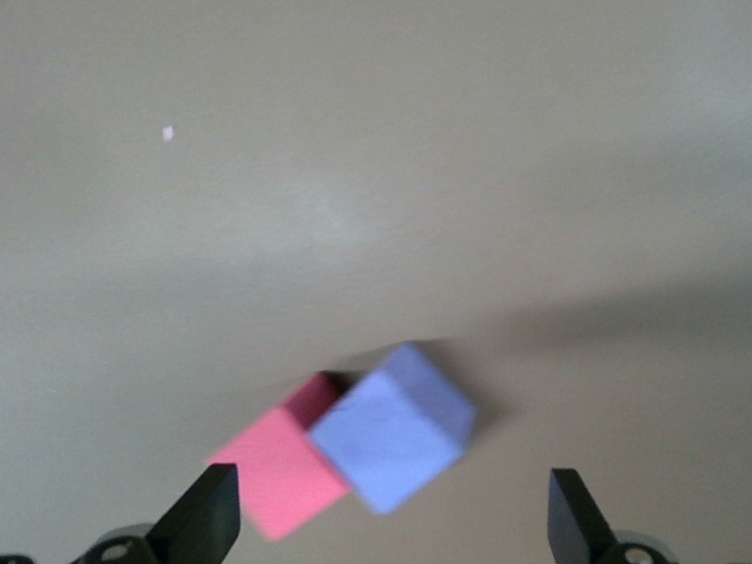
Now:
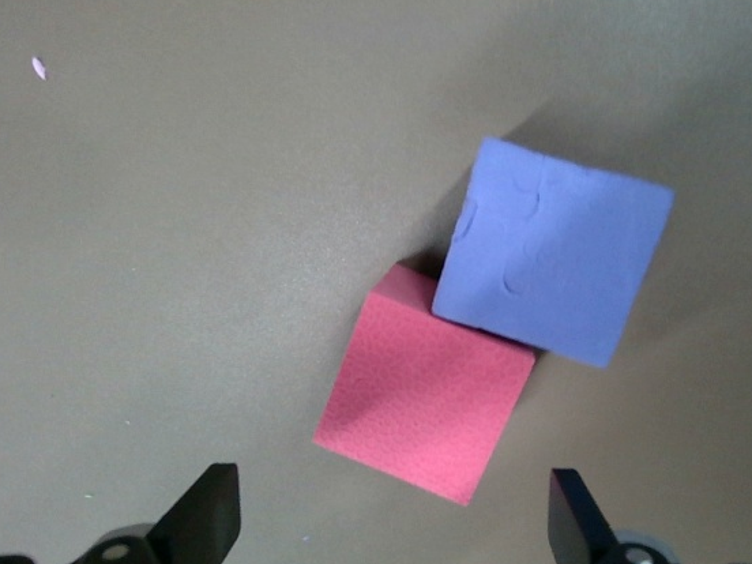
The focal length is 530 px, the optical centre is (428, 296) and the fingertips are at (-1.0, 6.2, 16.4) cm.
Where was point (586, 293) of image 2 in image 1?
[392, 475]
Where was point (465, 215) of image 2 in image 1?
[349, 401]
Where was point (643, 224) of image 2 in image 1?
[437, 459]
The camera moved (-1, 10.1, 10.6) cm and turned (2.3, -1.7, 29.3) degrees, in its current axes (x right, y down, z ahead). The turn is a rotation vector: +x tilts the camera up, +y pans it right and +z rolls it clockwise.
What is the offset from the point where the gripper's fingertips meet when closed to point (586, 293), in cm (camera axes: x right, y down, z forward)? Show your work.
Match in image 1: (392, 475)
Lens distortion: small
With the camera's turn undone = (392, 475) rotated by (-2.3, 1.7, -29.3) degrees = (506, 489)
Parallax in y = 489 - 293 = 196 px
Pixels from centre = 489 - 296 = 193 px
Depth = (focal length * move down - pixels from centre * move ahead) / parallax = (530 * 10.1 - 193 * 10.6) / 196 = (5353 - 2045.8) / 196 = 3307.2 / 196 = 16.9 cm
Right of the camera = (x - centre x) * depth / focal length = (586 - 428) * 16.9 / 530 = 5.0 cm
Down from the camera = (y - centre y) * depth / focal length = (293 - 296) * 16.9 / 530 = -0.1 cm
Offset = (right, down, depth) - fingertips = (5.0, -0.1, 16.9) - (-1.0, 6.2, 16.4) = (6.0, -6.3, 0.5) cm
Between the fingers? no
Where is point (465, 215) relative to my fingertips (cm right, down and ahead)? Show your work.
Match in image 1: (349, 401)
Lens distortion: small
With the camera's turn undone = (349, 401) rotated by (-2.3, 1.7, -29.3) degrees = (431, 444)
Parallax in y = 444 - 215 = 229 px
Pixels from centre = 444 - 296 = 148 px
Depth = (focal length * move down - pixels from centre * move ahead) / parallax = (530 * 10.1 - 148 * 10.6) / 229 = (5353 - 1568.8) / 229 = 3784.2 / 229 = 16.5 cm
Right of the camera = (x - centre x) * depth / focal length = (465 - 428) * 16.5 / 530 = 1.2 cm
Down from the camera = (y - centre y) * depth / focal length = (215 - 296) * 16.5 / 530 = -2.5 cm
Offset = (right, down, depth) - fingertips = (1.2, -2.5, 16.5) - (-1.0, 6.2, 16.4) = (2.2, -8.7, 0.1) cm
Between the fingers? no
